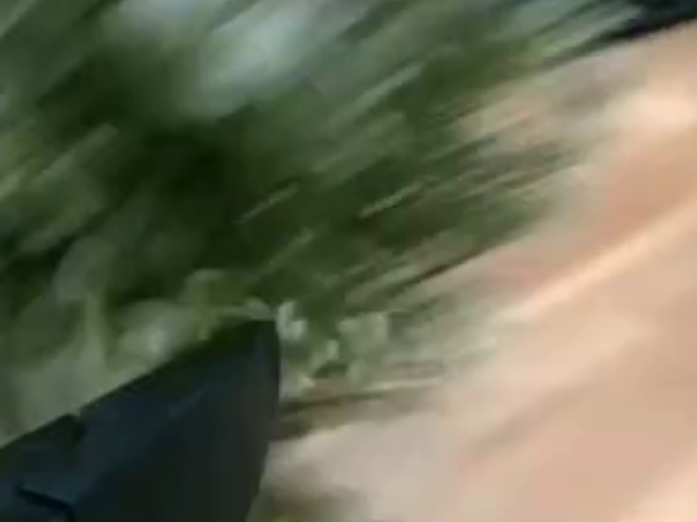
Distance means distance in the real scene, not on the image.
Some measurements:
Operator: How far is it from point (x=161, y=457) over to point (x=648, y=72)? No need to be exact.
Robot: Approximately 0.56 metres.
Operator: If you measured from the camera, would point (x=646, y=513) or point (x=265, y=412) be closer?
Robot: Point (x=265, y=412).
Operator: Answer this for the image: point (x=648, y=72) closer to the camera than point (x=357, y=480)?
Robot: No.
